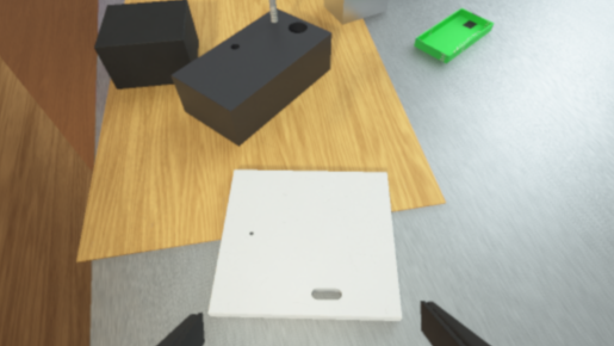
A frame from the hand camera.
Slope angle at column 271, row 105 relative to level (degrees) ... 90°
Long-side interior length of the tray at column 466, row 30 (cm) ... 11 centimeters
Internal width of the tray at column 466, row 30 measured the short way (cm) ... 5 centimeters
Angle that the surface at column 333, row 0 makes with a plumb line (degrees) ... 0°
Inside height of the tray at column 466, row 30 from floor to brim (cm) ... 1 centimeter
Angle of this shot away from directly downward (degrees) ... 38°
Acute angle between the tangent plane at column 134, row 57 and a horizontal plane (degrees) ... 90°
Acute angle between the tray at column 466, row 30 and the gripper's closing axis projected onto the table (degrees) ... 41°
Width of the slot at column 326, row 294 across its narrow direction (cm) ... 1 centimeter
